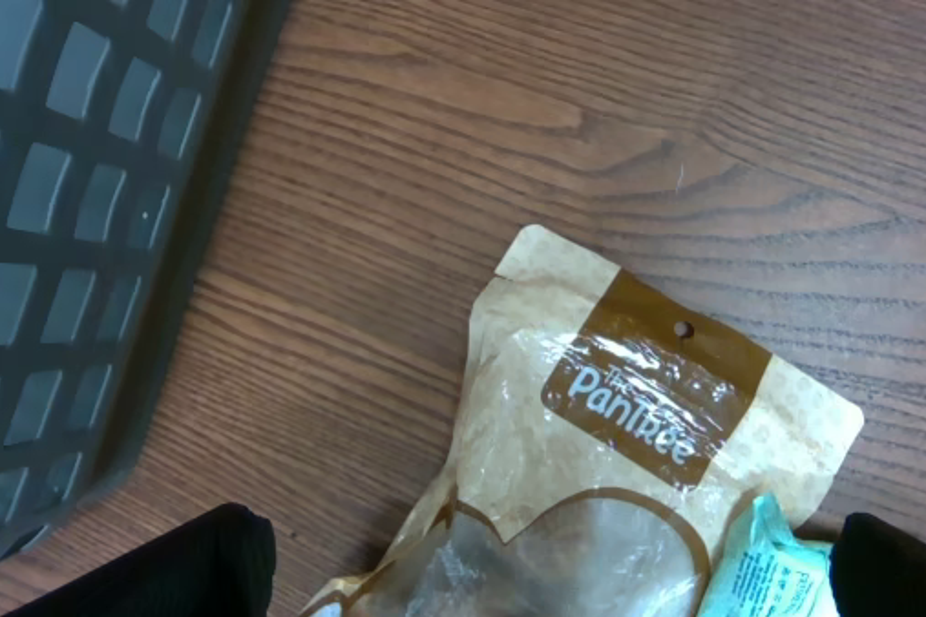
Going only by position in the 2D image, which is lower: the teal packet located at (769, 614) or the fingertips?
the teal packet located at (769, 614)
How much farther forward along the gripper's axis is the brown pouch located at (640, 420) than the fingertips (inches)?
about 4.5 inches
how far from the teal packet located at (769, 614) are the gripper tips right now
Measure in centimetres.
about 15.0 centimetres
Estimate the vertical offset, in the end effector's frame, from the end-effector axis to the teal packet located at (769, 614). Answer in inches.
down by 4.2 inches
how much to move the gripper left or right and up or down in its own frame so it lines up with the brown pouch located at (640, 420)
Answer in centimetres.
right by 3.6 centimetres, then down by 5.7 centimetres
